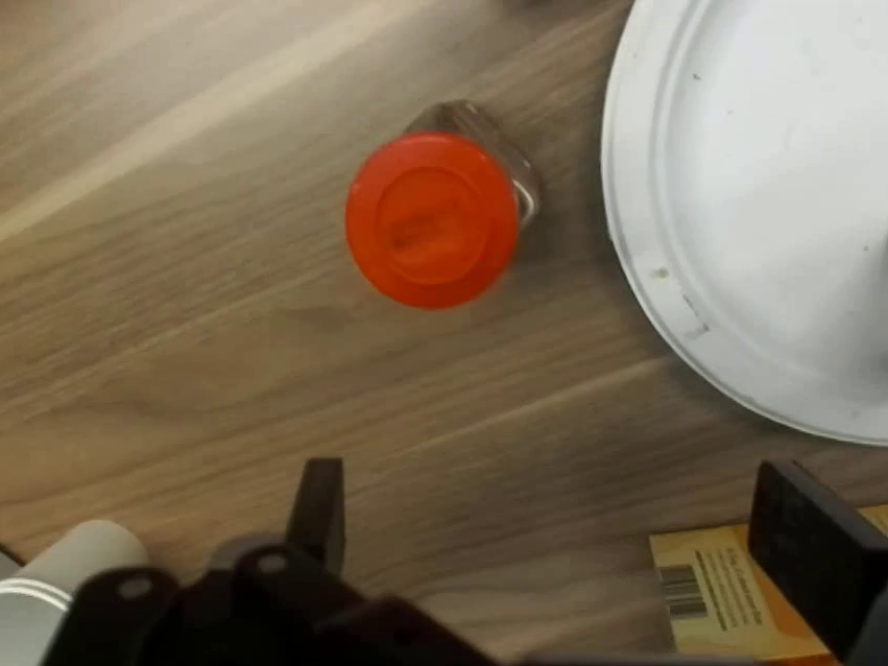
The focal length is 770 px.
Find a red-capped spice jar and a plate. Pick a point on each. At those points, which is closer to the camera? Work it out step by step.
Red-capped spice jar: pixel (447, 191), depth ≈ 18.6 cm
Plate: pixel (804, 111), depth ≈ 26.2 cm
Comparison: 18.6 < 26.2
Closer to the camera: red-capped spice jar
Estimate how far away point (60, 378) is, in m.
0.349
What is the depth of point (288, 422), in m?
0.338
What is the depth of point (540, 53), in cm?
27.0
